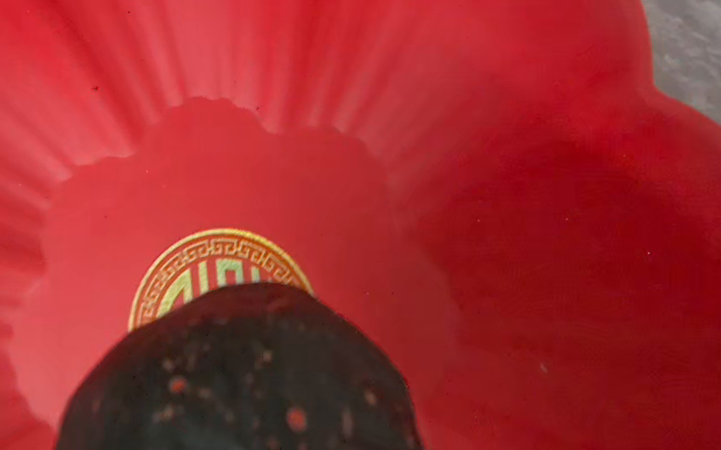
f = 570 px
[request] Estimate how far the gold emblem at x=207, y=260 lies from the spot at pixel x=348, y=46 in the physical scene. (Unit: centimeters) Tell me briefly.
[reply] Going straight from the spot at pixel x=348, y=46 to the gold emblem at x=207, y=260 covers 7 cm.
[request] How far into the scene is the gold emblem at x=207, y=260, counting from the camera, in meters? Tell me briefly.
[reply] Measured from the camera, the gold emblem at x=207, y=260 is 0.17 m away.
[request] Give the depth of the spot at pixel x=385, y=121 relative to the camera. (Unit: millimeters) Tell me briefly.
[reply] The z-distance from the camera to the spot at pixel x=385, y=121 is 169 mm.
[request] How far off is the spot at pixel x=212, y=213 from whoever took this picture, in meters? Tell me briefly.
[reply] The camera is separated from the spot at pixel x=212, y=213 by 0.17 m.
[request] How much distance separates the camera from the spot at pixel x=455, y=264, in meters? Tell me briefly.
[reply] The camera sees the spot at pixel x=455, y=264 at a depth of 0.17 m.
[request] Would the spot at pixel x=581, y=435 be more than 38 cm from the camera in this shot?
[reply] Nope
